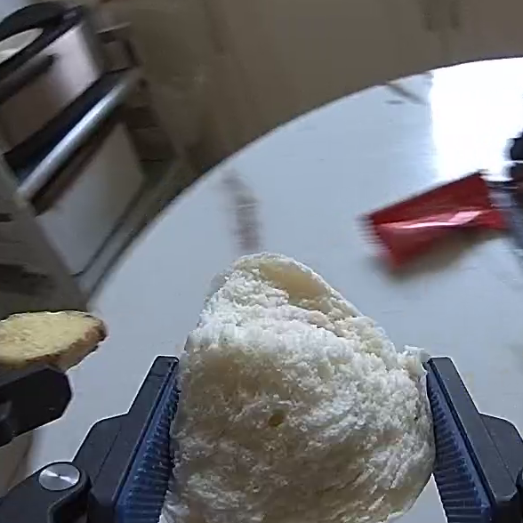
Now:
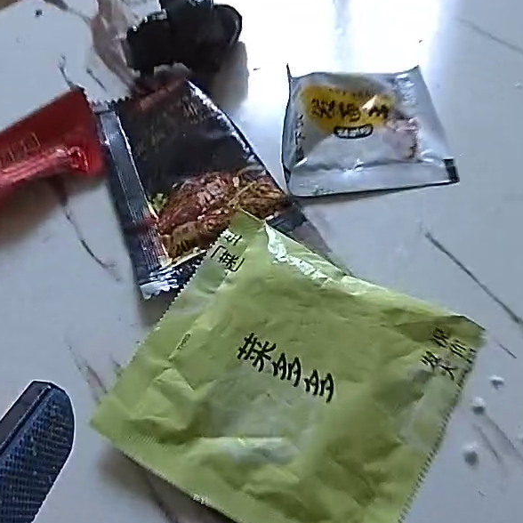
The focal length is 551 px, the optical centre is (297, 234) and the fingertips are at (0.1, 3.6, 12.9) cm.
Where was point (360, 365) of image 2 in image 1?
out of view
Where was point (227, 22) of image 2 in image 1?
out of view
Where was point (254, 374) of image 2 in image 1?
out of view
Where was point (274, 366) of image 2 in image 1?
out of view
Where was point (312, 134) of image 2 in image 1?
out of view
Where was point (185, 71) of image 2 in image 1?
out of view
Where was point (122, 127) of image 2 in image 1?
[514, 200]
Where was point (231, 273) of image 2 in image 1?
out of view
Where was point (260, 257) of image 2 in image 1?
out of view
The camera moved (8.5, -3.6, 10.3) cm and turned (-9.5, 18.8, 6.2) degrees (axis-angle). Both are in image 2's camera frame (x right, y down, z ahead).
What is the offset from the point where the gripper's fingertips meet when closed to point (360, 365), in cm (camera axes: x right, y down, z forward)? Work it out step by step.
Same point in image 1: out of view, so can't triangulate
Estimated depth ~ 14.3 cm
Right of the camera = (x - centre x) * depth / focal length = (360 - 297) * 14.3 / 551 = 1.6 cm
Down from the camera = (y - centre y) * depth / focal length = (365 - 234) * 14.3 / 551 = 3.4 cm
From the fingertips = (right, down, depth) - fingertips = (1.6, 3.4, 14.3) - (0.1, 3.6, 12.9) = (1.5, -0.2, 1.4) cm
Between the fingers? maybe
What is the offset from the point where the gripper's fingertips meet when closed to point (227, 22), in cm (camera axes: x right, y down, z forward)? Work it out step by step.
Same point in image 1: out of view, so can't triangulate
Estimated depth ~ 22.2 cm
Right of the camera ~ -3.0 cm
Down from the camera ~ -9.1 cm
From the fingertips = (right, down, depth) - fingertips = (-3.0, -9.1, 22.2) - (0.1, 3.6, 12.9) = (-3.1, -12.7, 9.3) cm
Between the fingers? no
